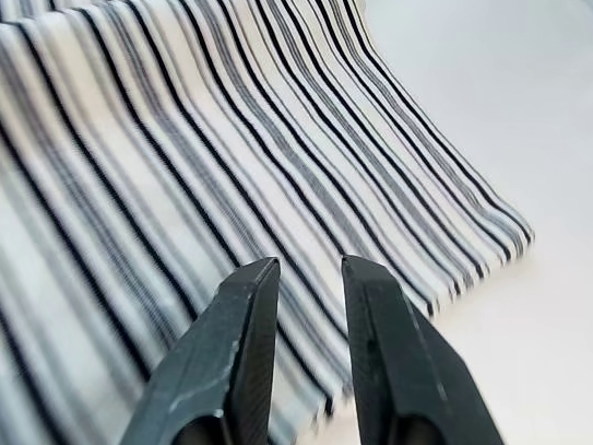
Q: Which has the larger distance to the camera, the point at (157, 43) or the point at (246, 253)? Answer in a sentence.
A: Of the point at (157, 43) and the point at (246, 253), the one farther from the camera is the point at (157, 43).
Q: Which has the larger distance to the camera, the point at (293, 200) or the point at (96, 248)? Answer in a sentence.
A: Of the point at (293, 200) and the point at (96, 248), the one farther from the camera is the point at (293, 200).
Q: Quick one: depth of the point at (467, 255), in inches? Answer in a sentence.
A: The distance from the camera to the point at (467, 255) is 6.5 in.
Q: Report the depth value at the point at (413, 280). [inches] Answer in a sentence.
A: The depth of the point at (413, 280) is 6.0 in.
